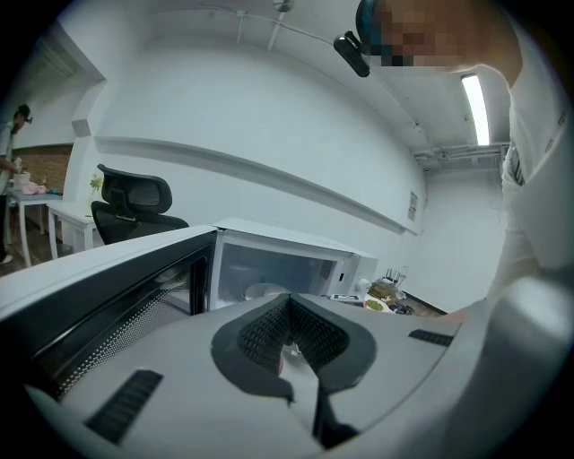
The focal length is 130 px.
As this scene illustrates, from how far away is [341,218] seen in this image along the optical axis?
5.534 ft

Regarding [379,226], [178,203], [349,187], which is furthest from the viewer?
[379,226]

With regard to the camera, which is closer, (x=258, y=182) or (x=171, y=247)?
(x=171, y=247)

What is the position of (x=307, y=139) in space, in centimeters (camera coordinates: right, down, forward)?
(20.8, -93.8, 123.8)

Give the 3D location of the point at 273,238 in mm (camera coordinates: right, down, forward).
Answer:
(-29, 16, 278)

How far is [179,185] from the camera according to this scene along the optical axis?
3.465 feet

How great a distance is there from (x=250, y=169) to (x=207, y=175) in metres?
0.42

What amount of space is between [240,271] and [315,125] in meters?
1.56

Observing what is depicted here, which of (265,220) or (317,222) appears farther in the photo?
(317,222)

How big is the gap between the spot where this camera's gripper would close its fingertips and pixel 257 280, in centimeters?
45.0

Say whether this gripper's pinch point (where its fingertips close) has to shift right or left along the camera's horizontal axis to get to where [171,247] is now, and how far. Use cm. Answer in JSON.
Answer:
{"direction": "left", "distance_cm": 12.1}

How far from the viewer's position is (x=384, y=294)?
189.5 centimetres

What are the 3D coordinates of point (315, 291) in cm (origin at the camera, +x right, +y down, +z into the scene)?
(8.8, 19.3, 39.9)

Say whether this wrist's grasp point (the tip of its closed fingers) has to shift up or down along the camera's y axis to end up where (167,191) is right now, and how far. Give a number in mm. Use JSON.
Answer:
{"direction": "up", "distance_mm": 201}

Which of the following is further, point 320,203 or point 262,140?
point 320,203

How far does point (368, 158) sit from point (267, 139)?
1.33 m

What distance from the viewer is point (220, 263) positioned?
0.26 m

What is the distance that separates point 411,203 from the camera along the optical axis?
6.711ft

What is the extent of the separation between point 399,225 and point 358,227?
109.5cm

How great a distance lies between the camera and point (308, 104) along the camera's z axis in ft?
3.86

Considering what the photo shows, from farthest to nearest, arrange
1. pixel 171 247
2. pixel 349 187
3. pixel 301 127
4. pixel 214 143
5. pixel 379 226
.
pixel 379 226 → pixel 349 187 → pixel 301 127 → pixel 214 143 → pixel 171 247

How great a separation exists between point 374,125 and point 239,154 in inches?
77.98

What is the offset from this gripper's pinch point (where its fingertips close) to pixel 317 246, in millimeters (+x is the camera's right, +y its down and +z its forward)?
(62, -14, 201)

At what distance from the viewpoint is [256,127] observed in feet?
3.51

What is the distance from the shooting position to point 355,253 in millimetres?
340

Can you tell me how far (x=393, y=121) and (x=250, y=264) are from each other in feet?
9.44

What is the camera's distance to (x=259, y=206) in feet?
4.39
